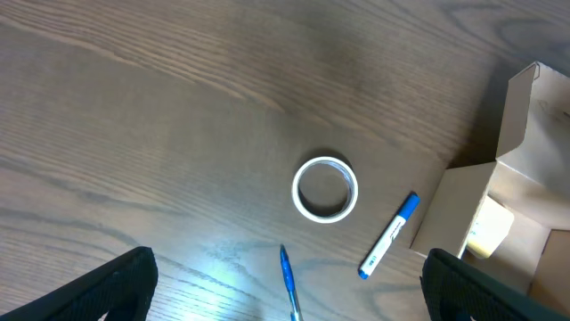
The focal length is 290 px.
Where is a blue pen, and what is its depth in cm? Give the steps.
Location: (377, 253)
Edges: (360, 277), (416, 195)
Size in pixels = √((416 − 360)² + (277 − 195)²) = 99 px
True size ≈ 14.1 cm
Distance = focal length × true size / size in pixels = 290 × 14.1 / 99 = 41.3 cm
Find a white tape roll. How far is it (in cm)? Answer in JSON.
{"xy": [327, 160], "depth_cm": 41.0}
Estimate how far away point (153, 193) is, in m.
0.403
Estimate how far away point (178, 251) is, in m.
0.396
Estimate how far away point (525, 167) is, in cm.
34.8
